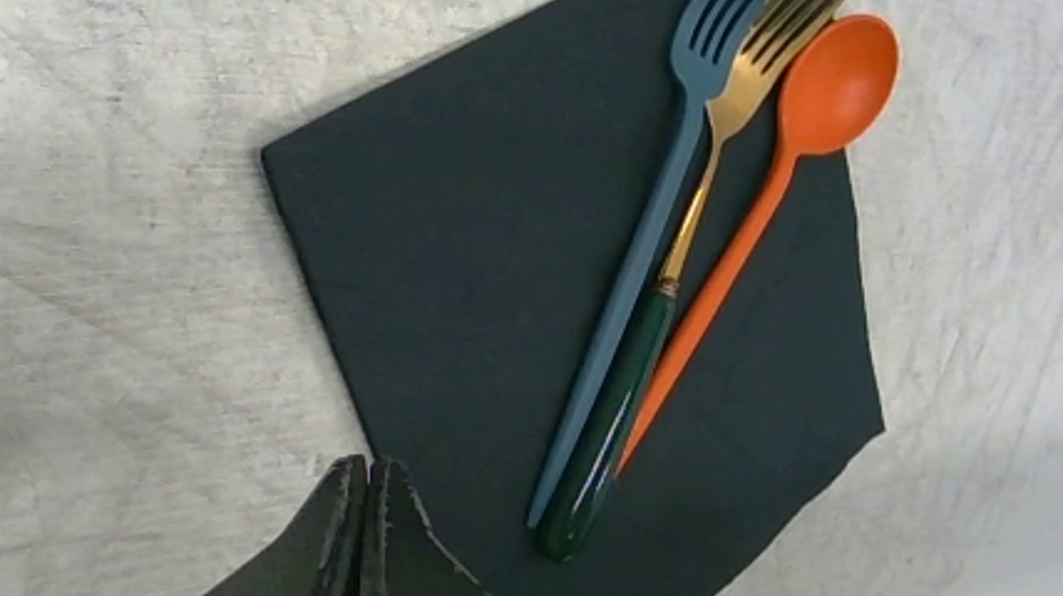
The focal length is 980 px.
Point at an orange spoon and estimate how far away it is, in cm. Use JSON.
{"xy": [843, 75], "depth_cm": 30.4}
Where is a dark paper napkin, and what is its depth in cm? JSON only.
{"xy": [460, 204], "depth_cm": 24.8}
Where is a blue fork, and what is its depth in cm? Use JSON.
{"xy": [716, 21], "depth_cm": 27.8}
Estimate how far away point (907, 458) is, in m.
0.393
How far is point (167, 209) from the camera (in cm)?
20.8
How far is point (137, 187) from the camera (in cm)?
20.4
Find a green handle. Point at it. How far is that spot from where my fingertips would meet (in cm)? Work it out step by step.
Where the fingertips would meet: pixel (376, 478), depth ~ 14.9 cm
Green handle: pixel (589, 478), depth ~ 27.9 cm
Forward = object depth - fingertip depth = 27.9 - 14.9 = 13.0 cm
Right of the fingertips ~ 5.6 cm
Down from the fingertips ~ 1.5 cm
Total distance = sqrt(forward**2 + right**2 + down**2) = sqrt(13.0**2 + 5.6**2 + 1.5**2) = 14.2 cm
